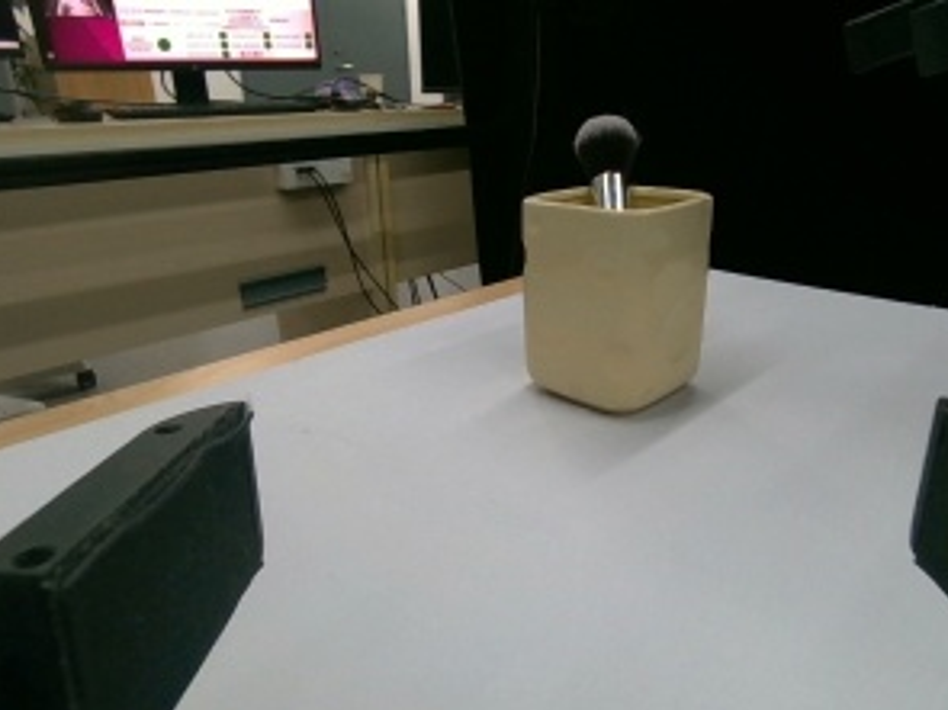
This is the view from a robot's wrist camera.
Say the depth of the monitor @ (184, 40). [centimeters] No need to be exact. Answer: 158
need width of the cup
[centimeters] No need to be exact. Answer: 10
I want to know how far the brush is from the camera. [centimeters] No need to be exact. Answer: 40
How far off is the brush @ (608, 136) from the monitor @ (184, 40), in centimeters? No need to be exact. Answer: 157
